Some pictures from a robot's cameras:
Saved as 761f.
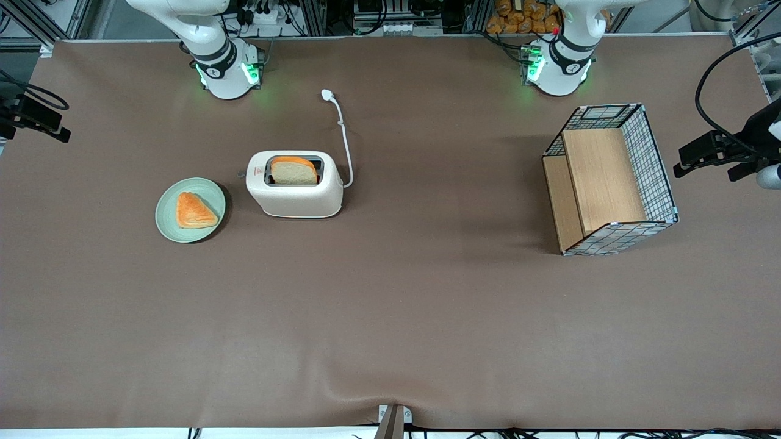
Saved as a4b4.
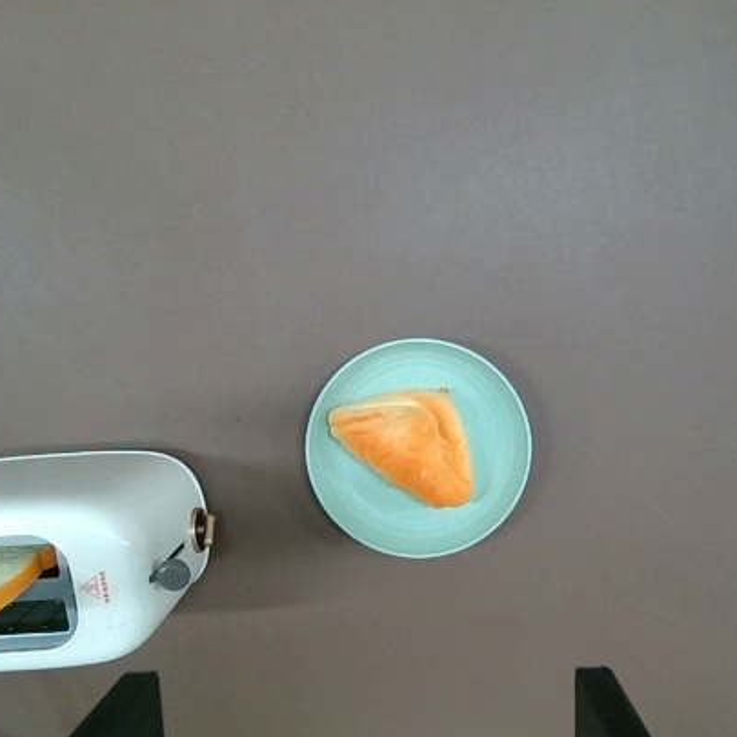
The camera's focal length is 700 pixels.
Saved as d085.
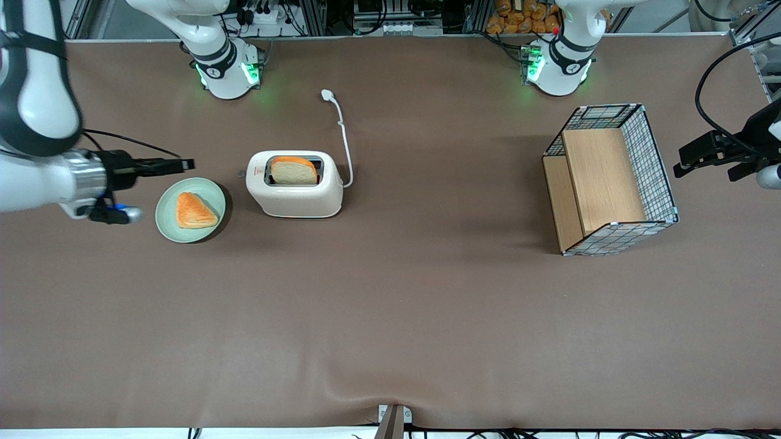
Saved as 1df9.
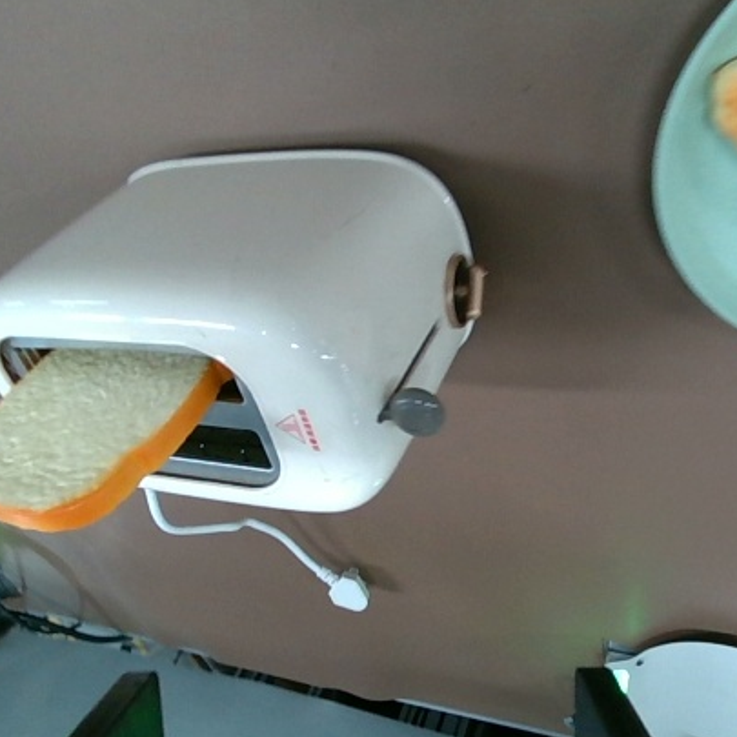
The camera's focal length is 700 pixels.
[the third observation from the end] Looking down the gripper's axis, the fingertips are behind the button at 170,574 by 35 cm.
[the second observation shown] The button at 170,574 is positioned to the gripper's left.
